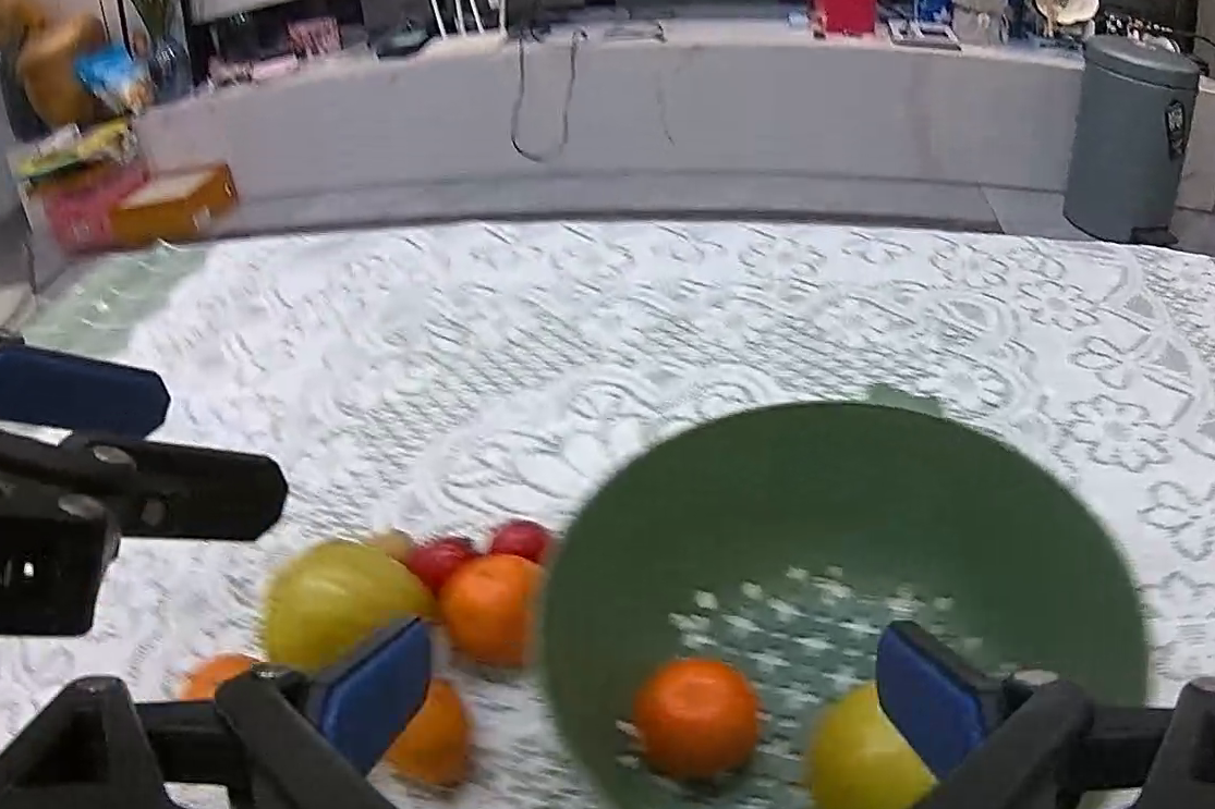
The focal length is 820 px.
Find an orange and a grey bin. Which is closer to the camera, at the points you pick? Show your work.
Orange: at (695, 713), depth ≈ 26.1 cm
Grey bin: at (1137, 94), depth ≈ 126.1 cm
Compare the depths: 26.1 < 126.1
Closer: orange
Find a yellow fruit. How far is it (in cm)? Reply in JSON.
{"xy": [338, 590], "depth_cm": 28.6}
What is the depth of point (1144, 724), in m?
0.08
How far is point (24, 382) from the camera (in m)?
0.15
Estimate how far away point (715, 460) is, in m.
0.31
